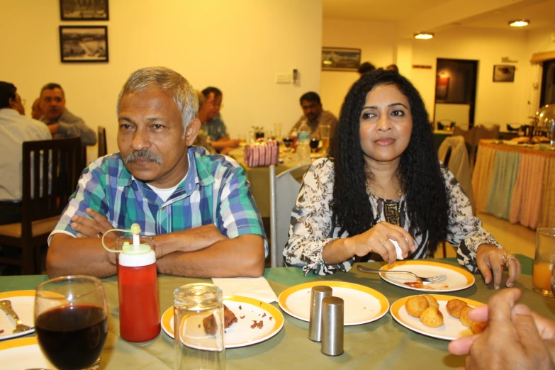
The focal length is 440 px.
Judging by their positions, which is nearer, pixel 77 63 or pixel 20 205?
pixel 20 205

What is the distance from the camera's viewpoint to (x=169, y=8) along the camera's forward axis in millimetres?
6184

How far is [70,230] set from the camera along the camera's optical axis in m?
1.53

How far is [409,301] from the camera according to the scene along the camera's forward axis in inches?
43.4

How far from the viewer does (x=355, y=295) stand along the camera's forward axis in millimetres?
1216

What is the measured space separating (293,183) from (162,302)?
3.29ft

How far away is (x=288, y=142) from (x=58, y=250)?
137 inches

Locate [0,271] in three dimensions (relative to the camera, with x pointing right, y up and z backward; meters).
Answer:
(-2.24, -0.70, -3.57)

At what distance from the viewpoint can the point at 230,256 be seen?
1.39 m

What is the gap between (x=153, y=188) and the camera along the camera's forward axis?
178 centimetres

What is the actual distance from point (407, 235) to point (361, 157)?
641 millimetres

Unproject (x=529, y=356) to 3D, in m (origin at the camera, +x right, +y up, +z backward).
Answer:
(0.35, -0.24, -0.61)

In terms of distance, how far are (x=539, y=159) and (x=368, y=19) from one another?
21.9 ft

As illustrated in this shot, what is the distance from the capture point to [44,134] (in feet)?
11.6

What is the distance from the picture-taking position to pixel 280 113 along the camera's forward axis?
6.71 m

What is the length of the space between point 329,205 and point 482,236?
1.94 ft

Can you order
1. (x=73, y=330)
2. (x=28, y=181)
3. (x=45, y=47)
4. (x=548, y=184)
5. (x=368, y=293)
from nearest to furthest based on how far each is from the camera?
(x=73, y=330), (x=368, y=293), (x=28, y=181), (x=548, y=184), (x=45, y=47)

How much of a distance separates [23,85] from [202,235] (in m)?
5.86

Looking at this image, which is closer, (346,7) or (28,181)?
(28,181)

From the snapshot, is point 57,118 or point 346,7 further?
point 346,7

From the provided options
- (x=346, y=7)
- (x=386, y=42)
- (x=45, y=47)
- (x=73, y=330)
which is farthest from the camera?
(x=386, y=42)

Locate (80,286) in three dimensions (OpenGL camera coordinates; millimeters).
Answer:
(-326, -168, -730)

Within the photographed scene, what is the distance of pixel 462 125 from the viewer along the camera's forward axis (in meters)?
11.2
